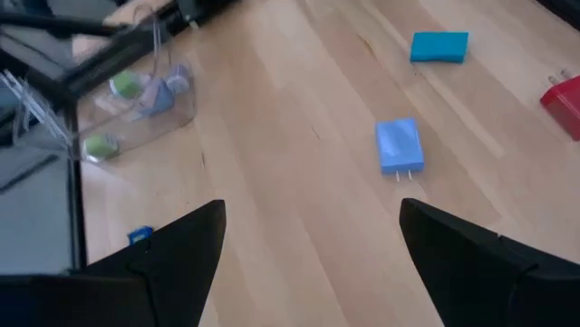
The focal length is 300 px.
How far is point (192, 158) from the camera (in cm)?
44.8
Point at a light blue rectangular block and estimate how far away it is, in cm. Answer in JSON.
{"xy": [400, 148], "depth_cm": 32.5}
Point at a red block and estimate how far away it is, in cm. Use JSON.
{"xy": [560, 99], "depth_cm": 29.2}
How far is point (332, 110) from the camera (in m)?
0.400
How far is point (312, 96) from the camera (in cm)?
41.8
